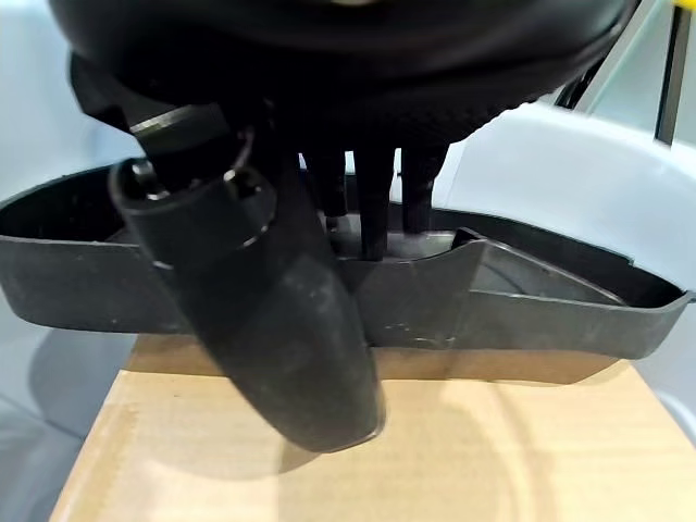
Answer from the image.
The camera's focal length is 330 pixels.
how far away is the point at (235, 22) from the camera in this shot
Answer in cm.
4.3 centimeters
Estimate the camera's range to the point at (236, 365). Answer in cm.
6.9 centimeters
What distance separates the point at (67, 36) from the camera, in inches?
1.9 inches
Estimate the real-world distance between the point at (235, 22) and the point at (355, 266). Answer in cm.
6.3 centimeters
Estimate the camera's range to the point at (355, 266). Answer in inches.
3.7 inches
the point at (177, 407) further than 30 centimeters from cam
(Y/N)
N
